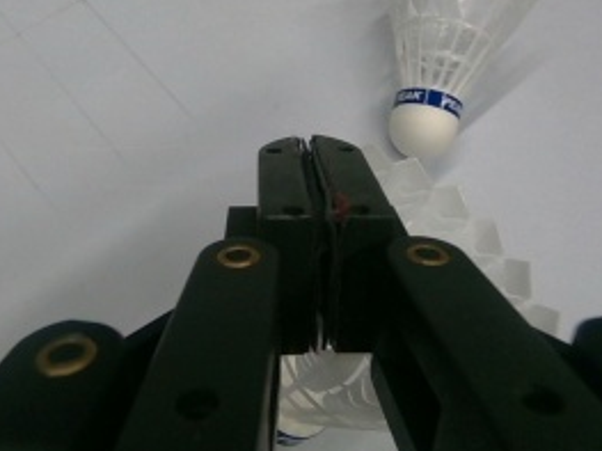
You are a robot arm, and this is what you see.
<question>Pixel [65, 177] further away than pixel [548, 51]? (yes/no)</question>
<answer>no</answer>
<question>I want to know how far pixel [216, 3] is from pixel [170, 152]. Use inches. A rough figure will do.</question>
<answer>approximately 3 in</answer>
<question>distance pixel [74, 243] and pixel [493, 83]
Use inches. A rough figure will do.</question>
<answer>approximately 7 in</answer>
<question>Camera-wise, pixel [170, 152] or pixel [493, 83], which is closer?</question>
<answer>pixel [170, 152]</answer>
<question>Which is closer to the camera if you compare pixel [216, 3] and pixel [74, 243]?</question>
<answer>pixel [74, 243]</answer>
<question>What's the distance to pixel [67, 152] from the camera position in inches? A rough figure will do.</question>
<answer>approximately 7 in</answer>
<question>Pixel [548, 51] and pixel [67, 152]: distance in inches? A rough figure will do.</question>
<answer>approximately 8 in</answer>
